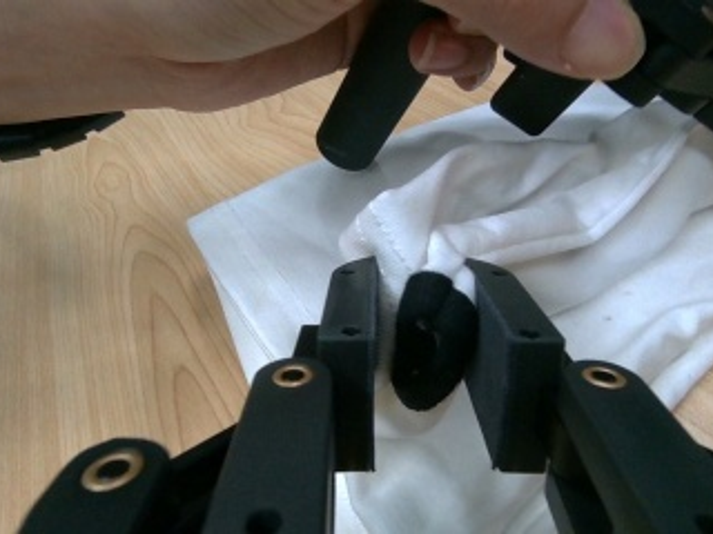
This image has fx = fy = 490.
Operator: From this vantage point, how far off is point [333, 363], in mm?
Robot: roughly 73 mm
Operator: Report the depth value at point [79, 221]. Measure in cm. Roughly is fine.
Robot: roughly 29 cm
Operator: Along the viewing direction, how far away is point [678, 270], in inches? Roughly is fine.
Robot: roughly 6 in
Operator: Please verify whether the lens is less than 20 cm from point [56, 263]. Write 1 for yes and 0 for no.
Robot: 0
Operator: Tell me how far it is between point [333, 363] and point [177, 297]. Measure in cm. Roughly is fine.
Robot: roughly 16 cm
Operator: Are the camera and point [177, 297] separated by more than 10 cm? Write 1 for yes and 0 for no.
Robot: 1
